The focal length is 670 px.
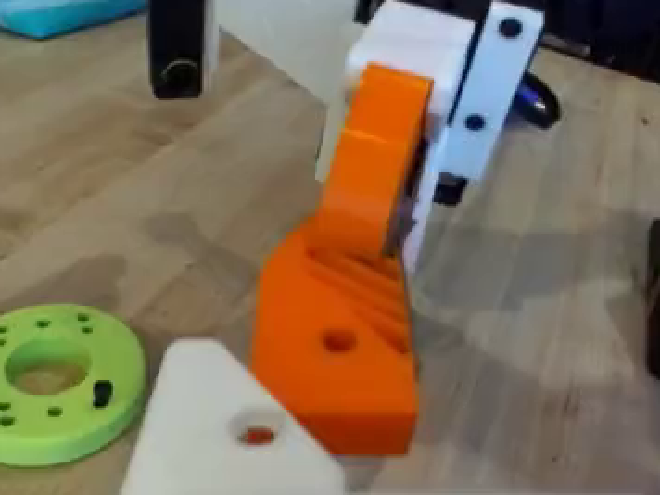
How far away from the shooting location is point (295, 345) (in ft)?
0.486

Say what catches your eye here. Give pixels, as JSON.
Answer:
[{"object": "holder", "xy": [225, 449]}]

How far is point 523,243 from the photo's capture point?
51.9 cm

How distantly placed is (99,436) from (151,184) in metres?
0.228

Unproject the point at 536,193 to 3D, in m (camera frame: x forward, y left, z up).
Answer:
(0.586, -0.180, 0.047)

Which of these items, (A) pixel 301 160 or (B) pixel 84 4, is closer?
(A) pixel 301 160

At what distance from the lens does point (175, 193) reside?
485mm

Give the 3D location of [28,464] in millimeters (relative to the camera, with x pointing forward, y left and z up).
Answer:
(294, 131, -94)

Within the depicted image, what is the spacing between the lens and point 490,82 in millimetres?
235

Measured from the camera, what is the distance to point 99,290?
0.394 metres

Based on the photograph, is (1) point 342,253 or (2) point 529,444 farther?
(2) point 529,444

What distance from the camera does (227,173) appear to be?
1.708 feet

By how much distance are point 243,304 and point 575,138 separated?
448 millimetres

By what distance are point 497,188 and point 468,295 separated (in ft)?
0.534

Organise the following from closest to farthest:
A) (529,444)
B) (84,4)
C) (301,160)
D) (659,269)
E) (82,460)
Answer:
1. (82,460)
2. (529,444)
3. (659,269)
4. (301,160)
5. (84,4)

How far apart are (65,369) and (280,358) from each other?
0.230 m

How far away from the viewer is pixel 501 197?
56.8 cm

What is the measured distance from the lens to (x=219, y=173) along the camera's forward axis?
20.41 inches
